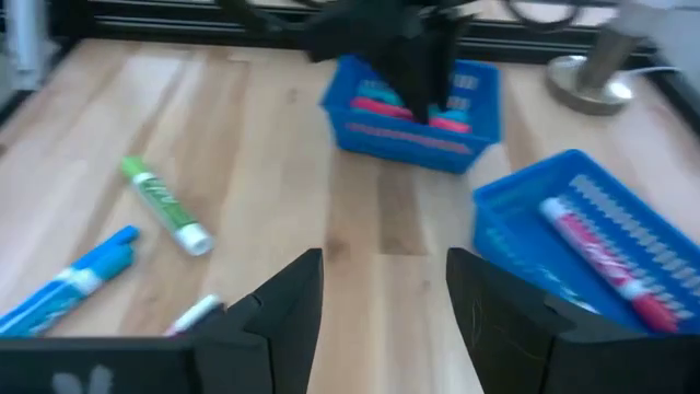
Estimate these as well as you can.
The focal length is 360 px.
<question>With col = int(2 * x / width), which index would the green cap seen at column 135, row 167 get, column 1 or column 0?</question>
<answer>Column 0.</answer>
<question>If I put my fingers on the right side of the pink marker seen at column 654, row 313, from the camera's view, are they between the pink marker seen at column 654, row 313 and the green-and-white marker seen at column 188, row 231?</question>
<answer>No.</answer>
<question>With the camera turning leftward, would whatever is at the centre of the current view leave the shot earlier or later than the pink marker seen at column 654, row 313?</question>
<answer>Later.</answer>
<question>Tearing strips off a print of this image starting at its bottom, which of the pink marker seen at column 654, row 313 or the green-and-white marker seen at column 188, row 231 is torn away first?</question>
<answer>The pink marker.</answer>
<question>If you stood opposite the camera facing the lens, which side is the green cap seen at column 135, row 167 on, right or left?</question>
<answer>Right.</answer>
